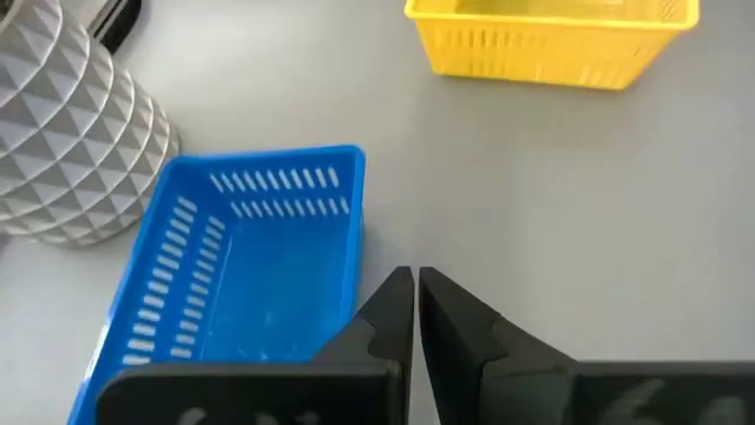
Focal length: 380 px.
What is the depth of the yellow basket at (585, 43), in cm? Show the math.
Actual size ~ 13.2 cm
Edges: (424, 44), (665, 44)
Size in the image = 665 - 424 = 241 px
Distance = focal length * actual size / size in the image = 380 * 13.2 / 241 = 20.8 cm
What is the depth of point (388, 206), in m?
0.233
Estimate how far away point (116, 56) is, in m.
0.353
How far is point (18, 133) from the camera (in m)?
0.182
